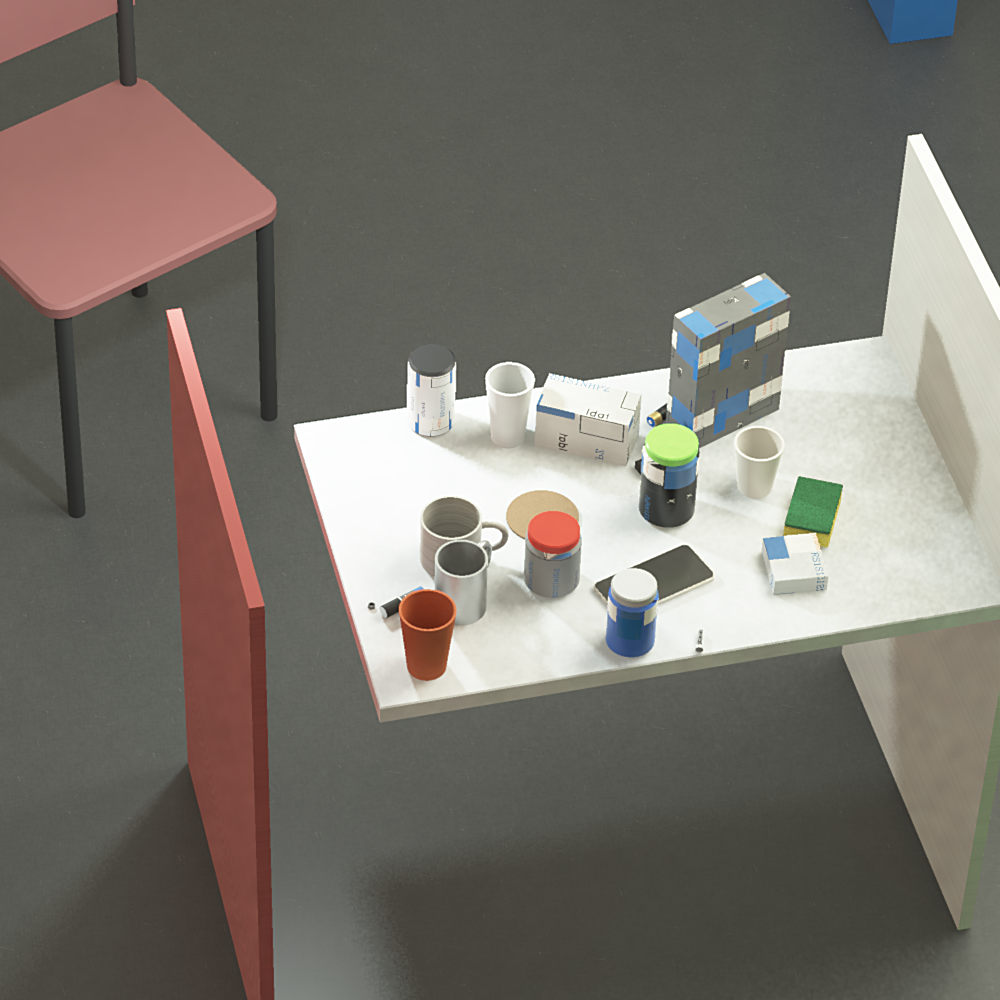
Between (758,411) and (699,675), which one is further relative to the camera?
(699,675)

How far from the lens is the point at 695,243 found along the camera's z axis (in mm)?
6771

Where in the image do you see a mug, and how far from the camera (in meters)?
[464, 577], 5.104 meters

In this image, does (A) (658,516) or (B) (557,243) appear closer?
(A) (658,516)

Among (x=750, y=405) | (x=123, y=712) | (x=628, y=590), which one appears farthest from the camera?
(x=123, y=712)

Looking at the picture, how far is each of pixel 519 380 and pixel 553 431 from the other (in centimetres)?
8.5

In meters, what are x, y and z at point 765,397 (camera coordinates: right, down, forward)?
(0.372, -0.144, 5.441)

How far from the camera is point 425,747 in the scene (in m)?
5.926

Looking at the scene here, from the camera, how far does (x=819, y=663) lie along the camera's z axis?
607.0 centimetres

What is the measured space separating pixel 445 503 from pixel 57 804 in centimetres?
94.8

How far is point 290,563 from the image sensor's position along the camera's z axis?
20.326 ft

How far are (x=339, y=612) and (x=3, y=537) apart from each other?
0.563 meters

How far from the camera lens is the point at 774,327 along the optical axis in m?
5.350

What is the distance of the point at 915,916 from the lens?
18.750ft

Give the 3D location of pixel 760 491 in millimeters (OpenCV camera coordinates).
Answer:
(358, -12, 5342)

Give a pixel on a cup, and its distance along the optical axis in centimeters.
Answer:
(427, 632), 501.6 centimeters

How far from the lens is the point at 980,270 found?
5156 mm

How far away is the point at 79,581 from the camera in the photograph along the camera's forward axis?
6.155 m

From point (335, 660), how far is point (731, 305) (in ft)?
3.498
